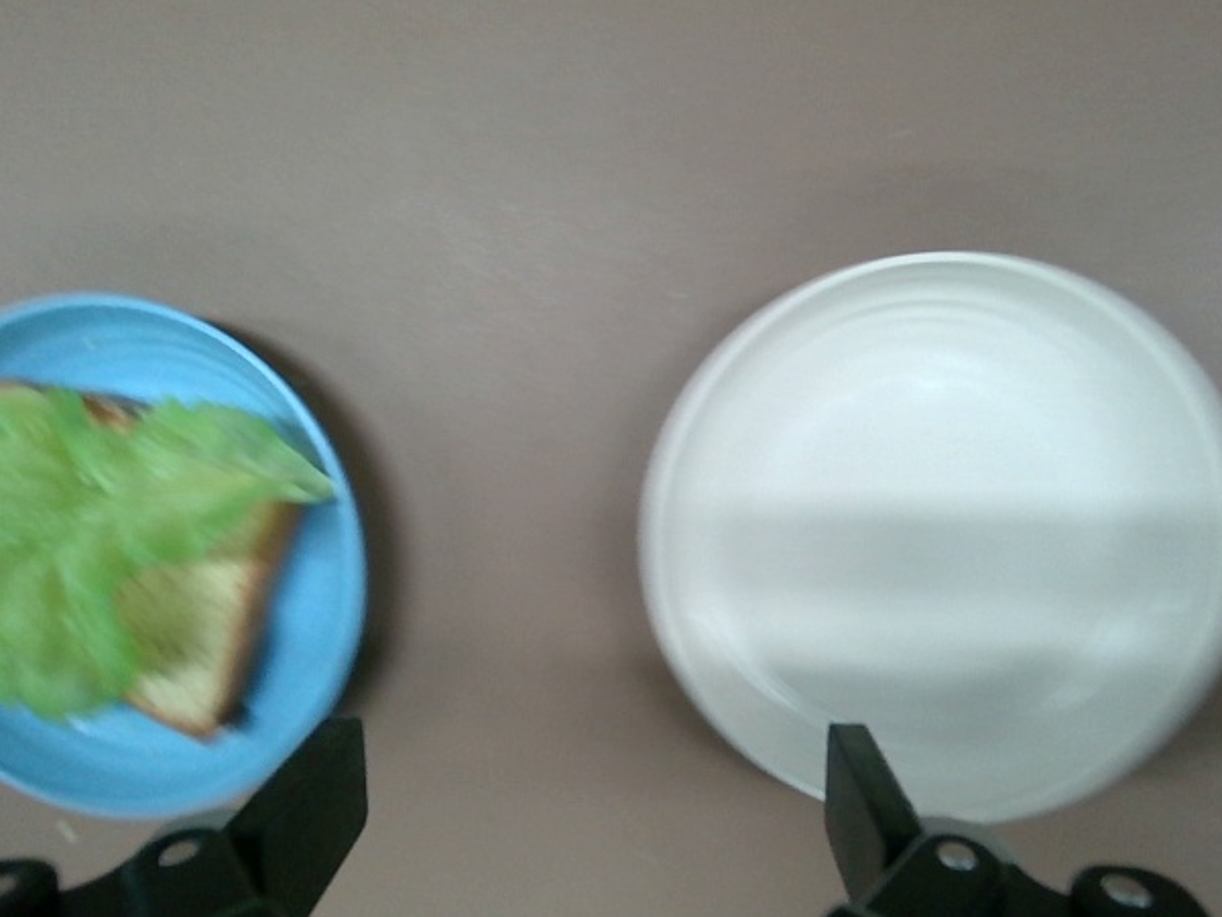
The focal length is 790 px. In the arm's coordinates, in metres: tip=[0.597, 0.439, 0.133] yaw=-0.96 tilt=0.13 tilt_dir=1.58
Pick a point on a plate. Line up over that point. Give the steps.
Plate: at (950, 503)
Where the gripper would land: (656, 609)
Offset right in the image ≈ 0.103 m
Offset up in the image ≈ 0.036 m
Image right, in the arm's axes = (cos(yaw), sin(yaw)) = (cos(-0.96), sin(-0.96)) = (0.574, -0.819)
Image up, in the arm's axes = (-sin(yaw), cos(yaw)) = (0.819, 0.574)
Move = offset right × image right + offset up × image up = 0.103 × (0.574, -0.819) + 0.036 × (0.819, 0.574) = (0.089, -0.064) m
New position = tip + move = (0.597, 0.439) + (0.089, -0.064) = (0.686, 0.375) m
Distance to move = √(0.089² + (-0.064)²) = 0.110 m
Lined up before moving (within 0.02 m)? 0.110 ≥ 0.02, so no
